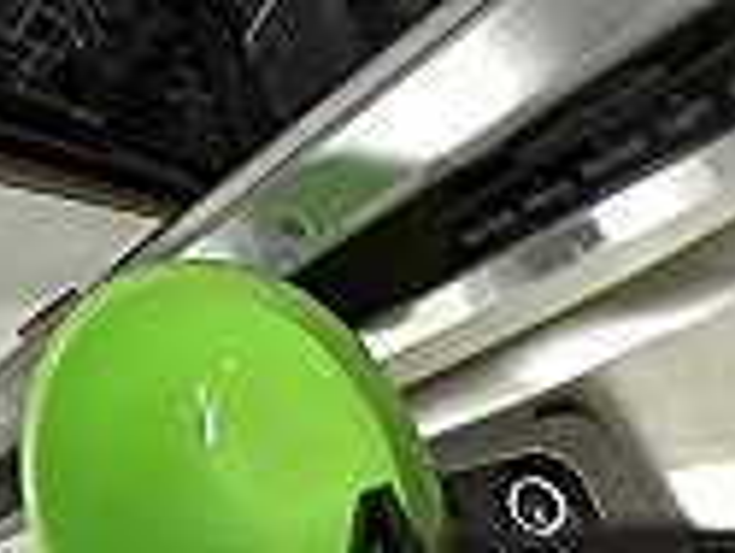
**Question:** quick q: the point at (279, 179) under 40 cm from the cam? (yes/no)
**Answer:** Yes.

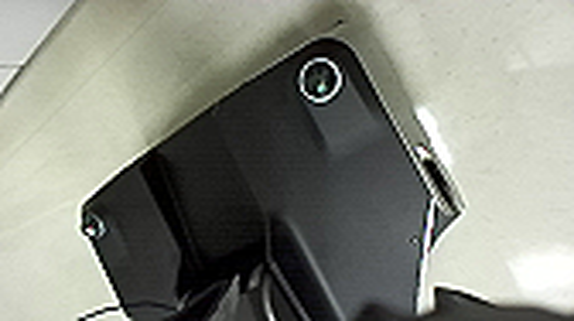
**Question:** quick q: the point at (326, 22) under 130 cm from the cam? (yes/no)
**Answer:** Yes.

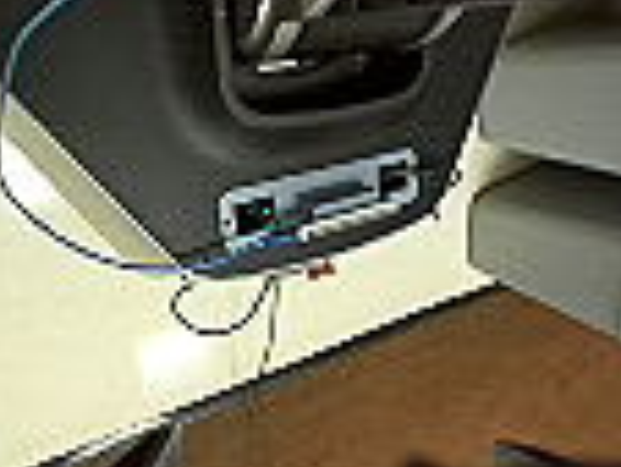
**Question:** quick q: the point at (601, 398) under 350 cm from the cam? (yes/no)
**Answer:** Yes.

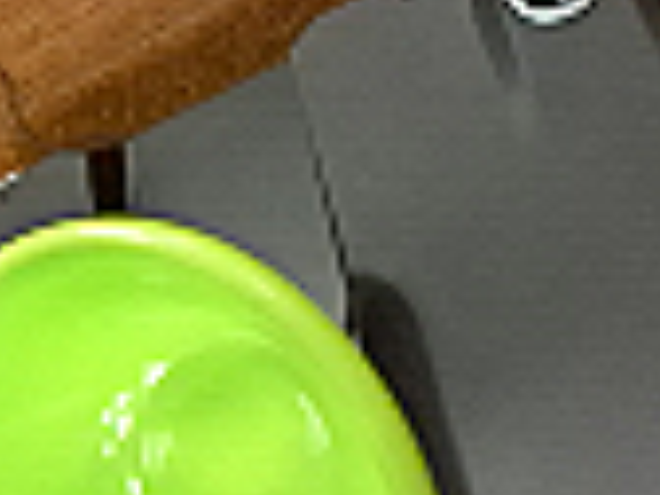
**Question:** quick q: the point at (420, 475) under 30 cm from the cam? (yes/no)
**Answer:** Yes.

